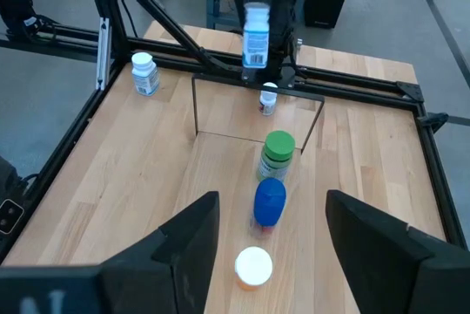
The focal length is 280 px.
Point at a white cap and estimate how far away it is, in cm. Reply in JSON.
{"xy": [253, 261], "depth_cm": 34.8}
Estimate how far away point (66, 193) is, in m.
0.492
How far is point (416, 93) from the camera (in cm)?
68.6
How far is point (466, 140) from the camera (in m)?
1.777
